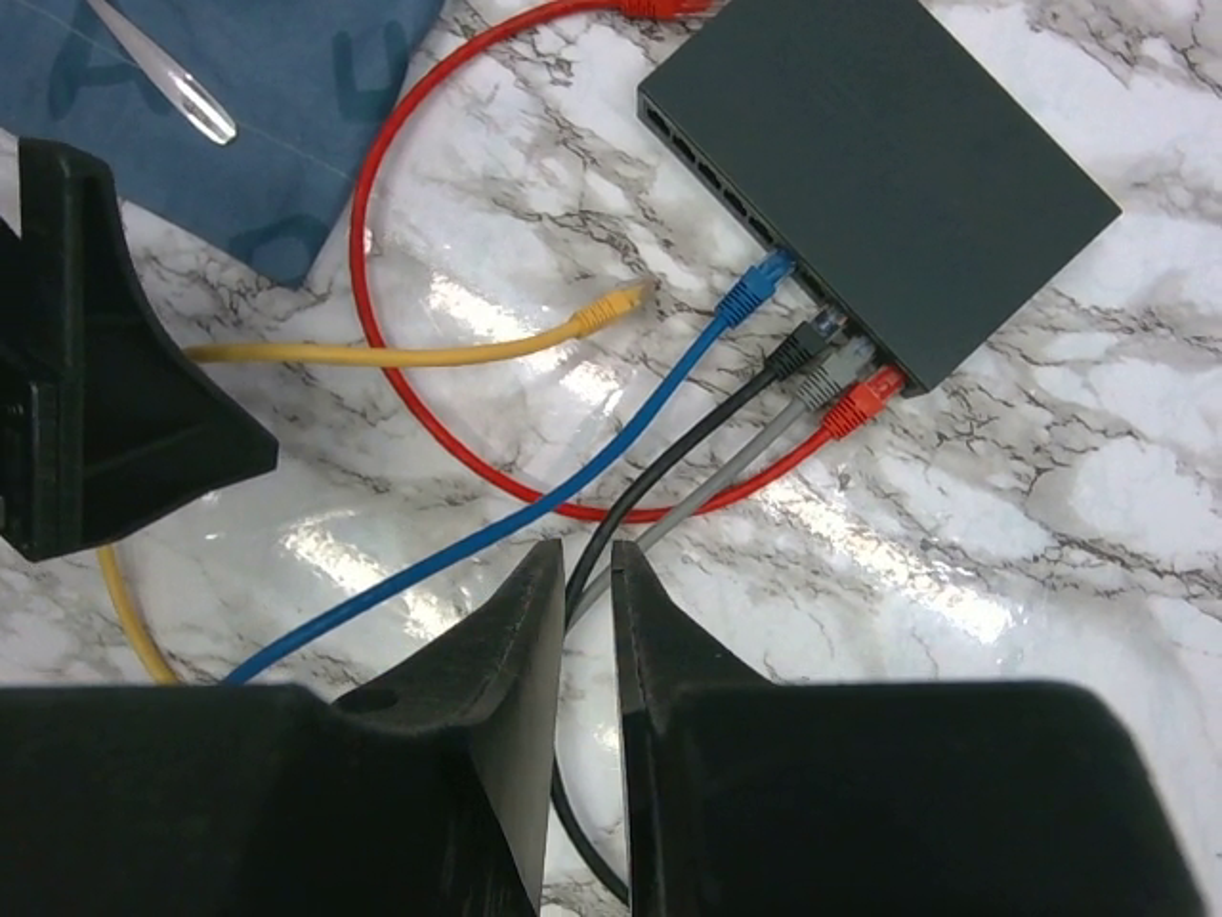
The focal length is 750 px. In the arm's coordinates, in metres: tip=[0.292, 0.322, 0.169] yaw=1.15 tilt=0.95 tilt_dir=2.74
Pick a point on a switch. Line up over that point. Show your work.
Switch: at (877, 172)
Going straight down, the gripper lands at: (605, 542)
Offset right in the picture: about 0.102 m
Offset up in the picture: about 0.135 m
Picture right, in the arm's axes = (cos(yaw), sin(yaw)) = (cos(1.15), sin(1.15)) = (0.408, 0.913)
Picture up, in the arm's axes = (-sin(yaw), cos(yaw)) = (-0.913, 0.408)
Move = offset right * picture right + offset up * picture up = 0.102 * (0.408, 0.913) + 0.135 * (-0.913, 0.408) = (-0.082, 0.148) m
Goal = tip + move = (0.292, 0.322) + (-0.082, 0.148) = (0.210, 0.470) m
Distance to move = sqrt((-0.082)^2 + 0.148^2) = 0.169 m
Lined up before moving (within 0.02 m)? 0.169 >= 0.02, so no
